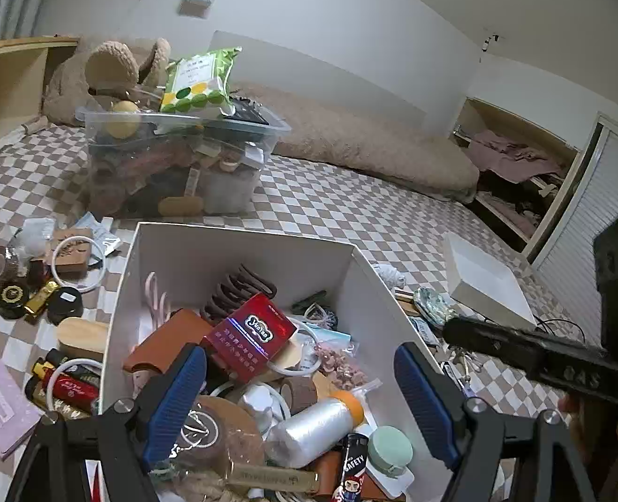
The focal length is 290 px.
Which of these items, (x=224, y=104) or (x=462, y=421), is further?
(x=224, y=104)

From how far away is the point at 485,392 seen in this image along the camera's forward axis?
37.0 centimetres

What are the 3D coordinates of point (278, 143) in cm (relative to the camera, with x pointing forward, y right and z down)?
(94.8, -10.3, -37.5)

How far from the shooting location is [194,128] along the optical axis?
1.328 ft

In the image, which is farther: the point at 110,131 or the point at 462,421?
the point at 110,131

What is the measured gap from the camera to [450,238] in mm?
833

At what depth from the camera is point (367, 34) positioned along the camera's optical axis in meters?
1.061

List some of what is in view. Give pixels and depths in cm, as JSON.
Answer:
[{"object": "wooden block", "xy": [83, 333], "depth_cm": 21.7}, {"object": "red packet", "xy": [249, 336], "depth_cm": 25.2}, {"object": "white container", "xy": [249, 249], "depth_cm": 31.6}, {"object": "red lighter", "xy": [73, 387], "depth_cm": 17.2}, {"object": "orange cap", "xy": [351, 407], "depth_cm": 22.9}, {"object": "mint-green round case", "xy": [390, 448], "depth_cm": 21.5}]

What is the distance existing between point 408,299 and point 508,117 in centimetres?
141.7

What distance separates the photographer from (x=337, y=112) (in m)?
1.066

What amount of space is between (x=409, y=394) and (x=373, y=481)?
0.187 m

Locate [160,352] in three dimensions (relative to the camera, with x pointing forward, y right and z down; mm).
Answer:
(206, -124, 83)

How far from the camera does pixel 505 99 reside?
3.709ft

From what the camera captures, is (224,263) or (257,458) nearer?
(257,458)

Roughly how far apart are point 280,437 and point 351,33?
145.6 centimetres

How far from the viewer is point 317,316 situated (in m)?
0.379

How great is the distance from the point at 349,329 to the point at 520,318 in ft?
1.635

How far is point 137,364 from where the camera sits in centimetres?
18.4
